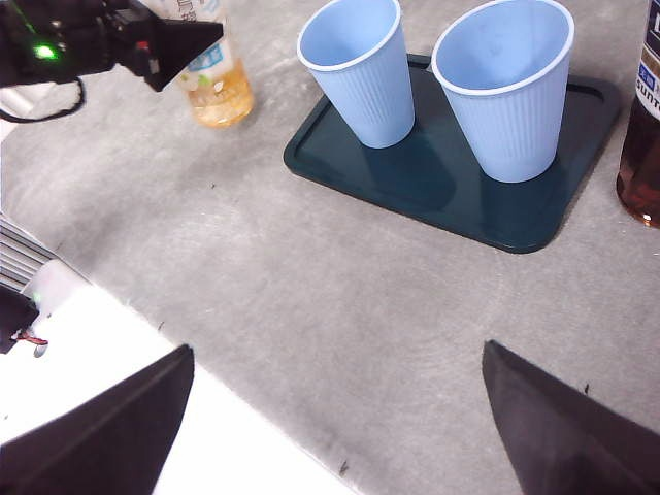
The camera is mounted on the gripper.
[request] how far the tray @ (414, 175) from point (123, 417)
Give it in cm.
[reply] 33.9cm
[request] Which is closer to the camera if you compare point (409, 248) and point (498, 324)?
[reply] Point (498, 324)
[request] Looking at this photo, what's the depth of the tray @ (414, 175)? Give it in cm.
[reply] 39.7cm
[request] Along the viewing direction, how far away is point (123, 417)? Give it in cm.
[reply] 8.9cm
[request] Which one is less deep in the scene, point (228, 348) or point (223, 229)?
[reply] Point (228, 348)
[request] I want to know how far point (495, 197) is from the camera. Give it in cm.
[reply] 35.8cm
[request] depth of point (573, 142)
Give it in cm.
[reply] 35.6cm
